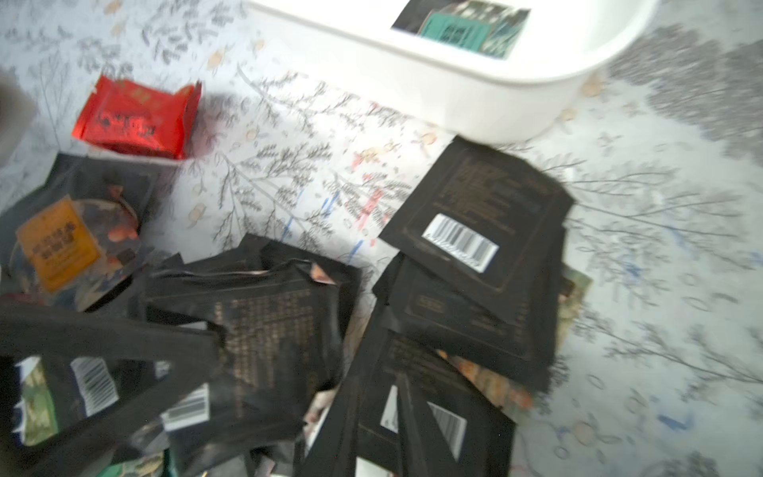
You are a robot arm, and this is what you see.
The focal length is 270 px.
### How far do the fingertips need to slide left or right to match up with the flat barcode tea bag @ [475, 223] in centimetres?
right: 5.3

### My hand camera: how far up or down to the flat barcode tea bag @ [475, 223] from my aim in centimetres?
up: 2.9

